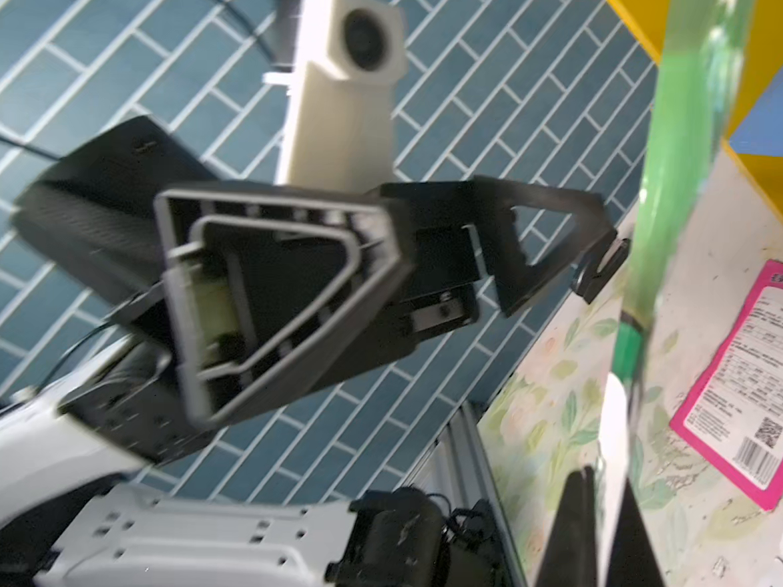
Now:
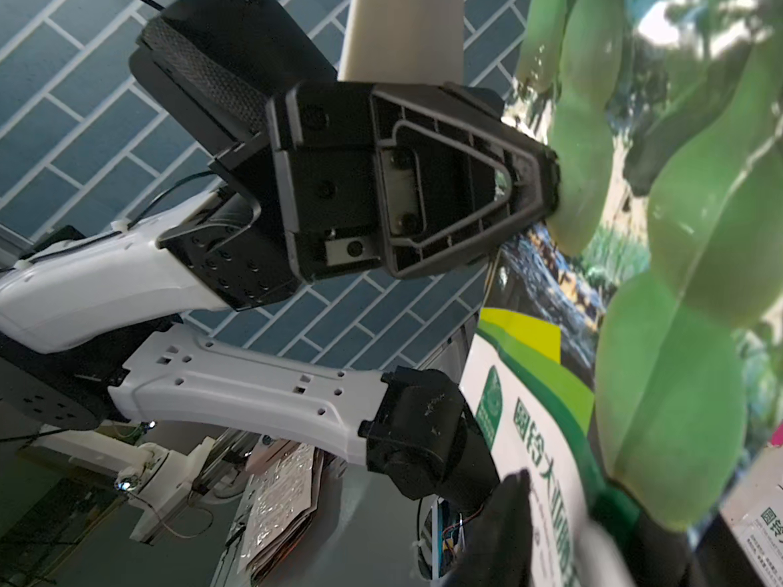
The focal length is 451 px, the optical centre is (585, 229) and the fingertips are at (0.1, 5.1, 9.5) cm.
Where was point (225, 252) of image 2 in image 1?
[128, 408]
